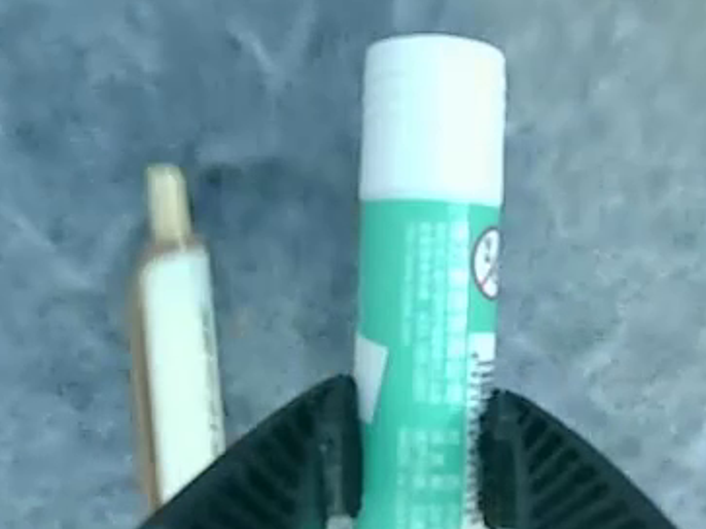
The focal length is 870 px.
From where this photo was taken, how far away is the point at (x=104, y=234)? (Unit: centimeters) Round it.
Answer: 16 centimeters
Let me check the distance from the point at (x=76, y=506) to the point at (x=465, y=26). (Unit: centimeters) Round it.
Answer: 11 centimeters
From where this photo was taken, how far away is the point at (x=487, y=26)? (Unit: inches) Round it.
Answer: 6 inches
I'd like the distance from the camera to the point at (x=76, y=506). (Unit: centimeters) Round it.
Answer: 16 centimeters
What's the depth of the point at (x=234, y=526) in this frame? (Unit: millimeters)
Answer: 100 millimeters
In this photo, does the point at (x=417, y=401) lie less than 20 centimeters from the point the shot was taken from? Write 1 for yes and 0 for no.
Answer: 1
